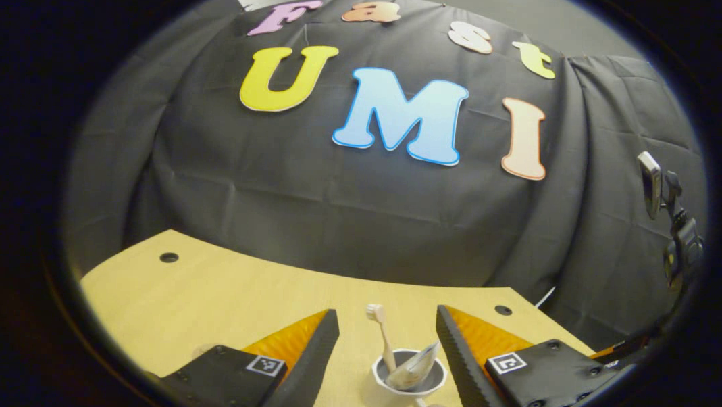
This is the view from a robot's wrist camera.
Operator: how far away is point (371, 315) from the camera in this shot
(Unit: meters) Answer in JSON.
Robot: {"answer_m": 0.196}
Operator: How far does the camera sit from point (511, 188) (meters)? Answer in JSON.
Robot: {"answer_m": 0.642}
Operator: How far does the camera sit from point (462, 216) (meters)? Answer in JSON.
Robot: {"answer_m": 0.688}
Operator: How far from the camera would you say point (346, 186) is (meters)? Answer in JSON.
Robot: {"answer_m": 0.690}
Operator: How big is the depth gap between point (556, 159) and point (415, 306) (meters)? Answer in JSON.
Robot: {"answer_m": 0.160}
Operator: How long would a straight line from point (511, 188) to point (415, 306) be (meters)? Answer in JSON.
Robot: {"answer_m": 0.574}
Operator: Depth of point (313, 230) from the viewer (meters)? Answer in JSON.
Robot: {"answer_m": 0.702}
